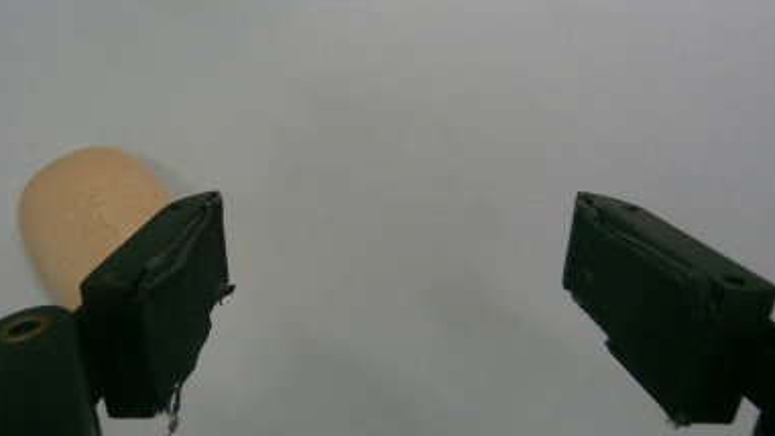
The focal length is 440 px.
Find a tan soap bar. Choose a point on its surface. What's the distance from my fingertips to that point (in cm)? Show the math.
Where the fingertips would meet: pixel (392, 217), depth ≈ 11.2 cm
Tan soap bar: pixel (90, 198), depth ≈ 18.4 cm
Ahead = object depth - fingertip depth = 18.4 - 11.2 = 7.2 cm
Right of the fingertips ≈ -12.1 cm
Down from the fingertips ≈ -0.3 cm
Total distance = sqrt(ahead^2 + right^2 + down^2) = sqrt(7.2^2 + (-12.1)^2 + (-0.3)^2) = 14.1 cm
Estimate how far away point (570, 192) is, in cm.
22.8
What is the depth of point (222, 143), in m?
0.23
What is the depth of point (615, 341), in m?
0.08
